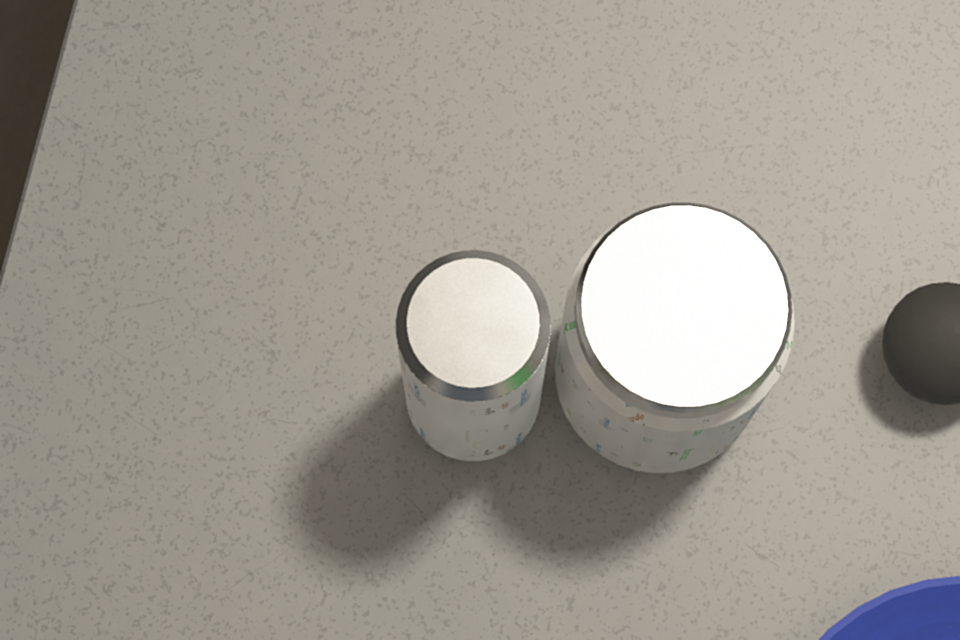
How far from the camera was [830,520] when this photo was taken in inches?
34.57

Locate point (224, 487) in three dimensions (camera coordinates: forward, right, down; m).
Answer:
(0.880, -0.101, 0.066)

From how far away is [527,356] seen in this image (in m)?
0.756

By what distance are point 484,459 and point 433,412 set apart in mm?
83

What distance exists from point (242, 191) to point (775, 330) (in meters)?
0.247

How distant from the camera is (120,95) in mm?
916

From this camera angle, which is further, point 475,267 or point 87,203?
point 87,203

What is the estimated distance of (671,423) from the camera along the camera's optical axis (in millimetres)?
783

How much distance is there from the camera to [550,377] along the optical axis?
89.1cm

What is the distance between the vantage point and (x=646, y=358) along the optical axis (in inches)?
30.32

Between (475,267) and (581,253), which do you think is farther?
(581,253)

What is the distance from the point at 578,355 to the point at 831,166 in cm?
18.0

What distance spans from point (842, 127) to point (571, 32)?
0.118m

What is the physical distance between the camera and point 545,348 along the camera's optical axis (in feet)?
2.493

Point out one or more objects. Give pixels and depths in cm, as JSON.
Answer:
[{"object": "jar", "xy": [672, 336], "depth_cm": 77.2}]

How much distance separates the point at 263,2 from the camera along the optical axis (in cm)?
92.6

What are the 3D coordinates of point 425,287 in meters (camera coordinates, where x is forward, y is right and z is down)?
(0.761, -0.019, -0.011)
